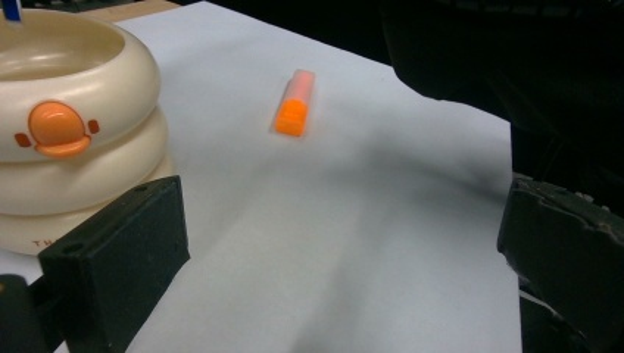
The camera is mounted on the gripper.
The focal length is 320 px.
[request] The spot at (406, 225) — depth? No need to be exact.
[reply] 9in.
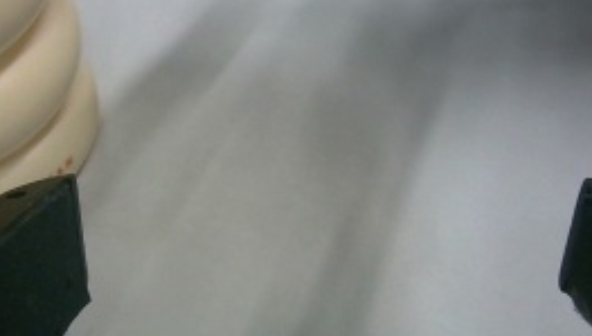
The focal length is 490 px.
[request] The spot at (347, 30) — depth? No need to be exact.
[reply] 10in.
